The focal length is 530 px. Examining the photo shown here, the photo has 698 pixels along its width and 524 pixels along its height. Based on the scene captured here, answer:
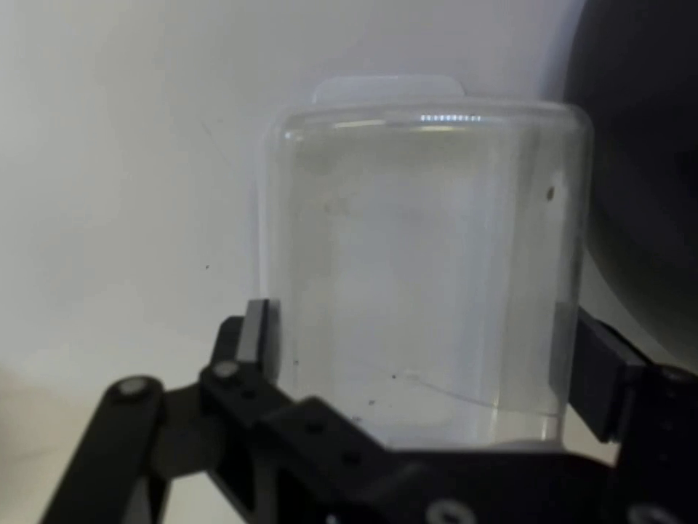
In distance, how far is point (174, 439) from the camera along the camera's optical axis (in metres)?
0.11

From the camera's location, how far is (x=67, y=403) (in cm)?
24.7

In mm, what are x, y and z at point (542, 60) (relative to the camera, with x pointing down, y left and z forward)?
(-81, -77, 222)

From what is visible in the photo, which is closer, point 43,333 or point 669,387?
point 669,387

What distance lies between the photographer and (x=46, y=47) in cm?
21.1

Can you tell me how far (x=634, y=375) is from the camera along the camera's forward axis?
0.13 meters

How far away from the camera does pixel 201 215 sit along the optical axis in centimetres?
23.0

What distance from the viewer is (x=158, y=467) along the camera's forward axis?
10.6 centimetres

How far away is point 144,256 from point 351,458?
17.6 centimetres

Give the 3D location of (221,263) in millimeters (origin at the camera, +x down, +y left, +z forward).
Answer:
(1, 57, 235)

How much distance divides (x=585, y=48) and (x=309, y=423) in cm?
18.1

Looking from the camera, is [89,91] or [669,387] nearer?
[669,387]

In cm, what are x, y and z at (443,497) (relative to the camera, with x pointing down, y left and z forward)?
(3.4, -1.3, 7.7)

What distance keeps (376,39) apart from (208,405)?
0.17 m

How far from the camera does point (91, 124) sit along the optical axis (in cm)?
21.9

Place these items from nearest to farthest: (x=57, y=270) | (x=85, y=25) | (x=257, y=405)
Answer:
(x=257, y=405) < (x=85, y=25) < (x=57, y=270)

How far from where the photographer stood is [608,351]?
0.453 ft

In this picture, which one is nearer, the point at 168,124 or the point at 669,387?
the point at 669,387

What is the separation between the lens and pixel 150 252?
23.2 centimetres

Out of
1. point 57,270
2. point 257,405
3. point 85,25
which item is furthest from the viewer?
point 57,270

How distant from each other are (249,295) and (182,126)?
79mm

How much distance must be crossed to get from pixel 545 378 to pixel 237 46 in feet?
0.57

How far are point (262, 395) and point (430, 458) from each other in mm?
35
